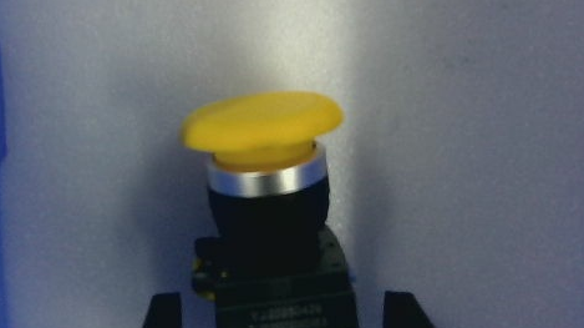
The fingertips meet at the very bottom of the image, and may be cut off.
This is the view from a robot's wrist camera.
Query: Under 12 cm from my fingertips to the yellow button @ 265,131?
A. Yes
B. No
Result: A
